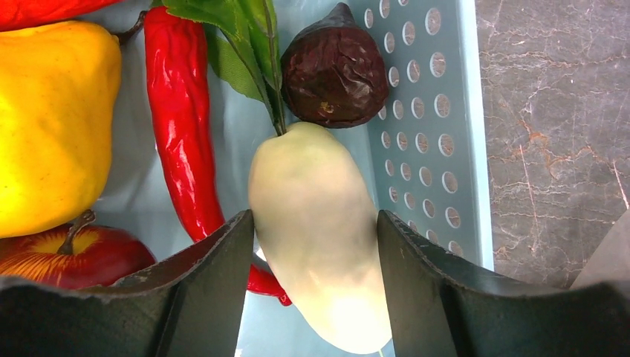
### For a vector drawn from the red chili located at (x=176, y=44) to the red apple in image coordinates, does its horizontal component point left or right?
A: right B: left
B: left

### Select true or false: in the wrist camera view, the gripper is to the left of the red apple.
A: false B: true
A: false

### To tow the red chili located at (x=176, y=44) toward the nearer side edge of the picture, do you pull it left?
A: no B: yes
B: yes

